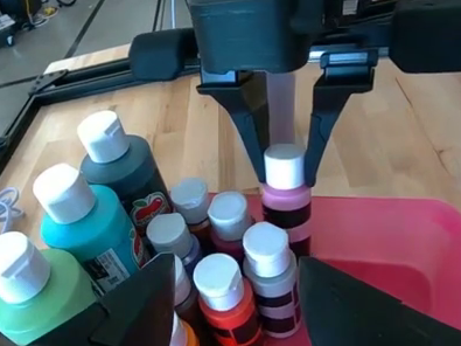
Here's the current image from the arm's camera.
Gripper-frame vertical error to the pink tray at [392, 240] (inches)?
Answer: down: 2.7 in
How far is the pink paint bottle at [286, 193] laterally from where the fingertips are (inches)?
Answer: right: 1.7 in
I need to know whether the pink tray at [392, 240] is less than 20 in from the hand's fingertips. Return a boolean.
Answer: true
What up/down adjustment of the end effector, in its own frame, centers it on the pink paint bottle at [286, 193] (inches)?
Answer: down: 0.9 in
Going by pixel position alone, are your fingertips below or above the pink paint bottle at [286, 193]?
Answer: below
